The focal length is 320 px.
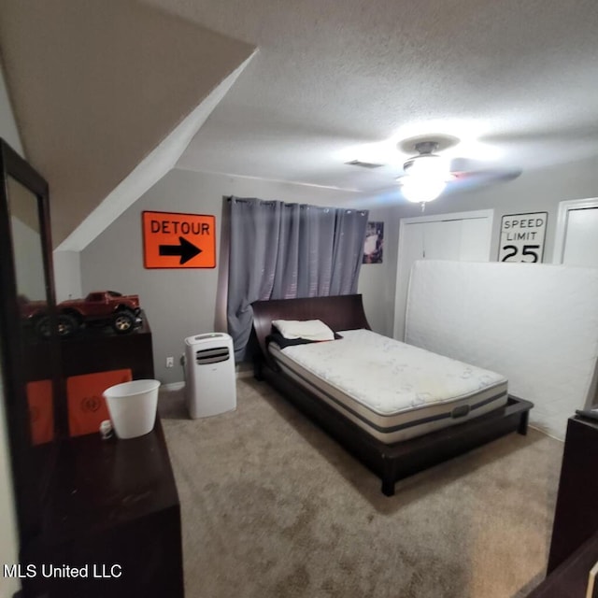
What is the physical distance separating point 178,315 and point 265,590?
2.54m

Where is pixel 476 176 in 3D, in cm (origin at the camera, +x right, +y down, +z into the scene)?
(170, -118, 306)

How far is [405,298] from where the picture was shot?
4.36m

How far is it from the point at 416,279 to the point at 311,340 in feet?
4.96

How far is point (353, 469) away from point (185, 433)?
1.39 metres

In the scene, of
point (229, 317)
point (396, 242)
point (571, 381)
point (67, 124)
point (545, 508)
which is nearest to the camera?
point (67, 124)

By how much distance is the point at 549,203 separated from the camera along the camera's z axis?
2857 millimetres

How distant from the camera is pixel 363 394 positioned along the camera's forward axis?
7.39 feet

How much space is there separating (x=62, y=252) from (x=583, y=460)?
296cm

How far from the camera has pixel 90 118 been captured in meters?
1.21

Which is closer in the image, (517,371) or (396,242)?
(517,371)

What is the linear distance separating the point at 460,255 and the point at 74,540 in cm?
386

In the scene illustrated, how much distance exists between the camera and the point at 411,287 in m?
3.94

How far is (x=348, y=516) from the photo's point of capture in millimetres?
1820

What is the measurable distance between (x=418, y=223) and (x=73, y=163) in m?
3.79

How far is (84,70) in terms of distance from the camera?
3.67 feet

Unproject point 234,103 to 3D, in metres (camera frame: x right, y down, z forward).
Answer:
(-0.34, -1.03, 1.67)

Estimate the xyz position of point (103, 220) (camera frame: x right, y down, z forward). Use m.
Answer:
(-1.37, -0.55, 2.23)

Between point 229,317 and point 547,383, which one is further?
point 229,317

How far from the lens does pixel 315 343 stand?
346 centimetres

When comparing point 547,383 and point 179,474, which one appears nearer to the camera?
point 179,474

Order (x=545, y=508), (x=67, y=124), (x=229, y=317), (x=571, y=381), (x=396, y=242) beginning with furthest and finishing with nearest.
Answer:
1. (x=396, y=242)
2. (x=229, y=317)
3. (x=571, y=381)
4. (x=545, y=508)
5. (x=67, y=124)

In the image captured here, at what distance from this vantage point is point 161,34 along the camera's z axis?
1077mm
